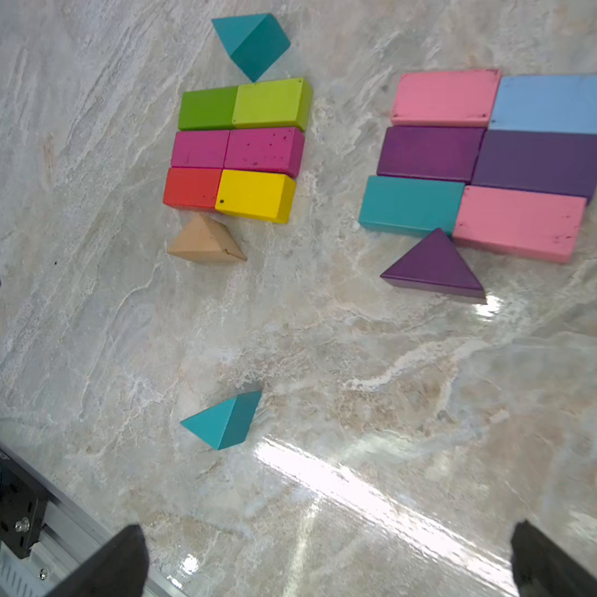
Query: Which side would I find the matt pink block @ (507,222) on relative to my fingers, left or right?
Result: right
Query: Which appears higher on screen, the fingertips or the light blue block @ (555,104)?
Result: the light blue block @ (555,104)
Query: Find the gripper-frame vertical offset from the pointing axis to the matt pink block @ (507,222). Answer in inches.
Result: up: 1.8 inches
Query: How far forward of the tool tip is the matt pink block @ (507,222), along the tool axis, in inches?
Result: about 5.9 inches
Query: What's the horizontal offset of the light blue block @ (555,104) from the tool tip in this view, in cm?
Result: right: 11.8 centimetres
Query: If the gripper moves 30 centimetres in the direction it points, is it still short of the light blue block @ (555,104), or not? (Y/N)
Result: N
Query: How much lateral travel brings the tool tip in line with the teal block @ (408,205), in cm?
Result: right: 4.3 centimetres
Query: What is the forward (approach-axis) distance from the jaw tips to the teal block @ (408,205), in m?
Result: about 0.178 metres
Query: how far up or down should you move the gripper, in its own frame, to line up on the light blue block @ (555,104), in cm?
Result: up: 10.1 centimetres
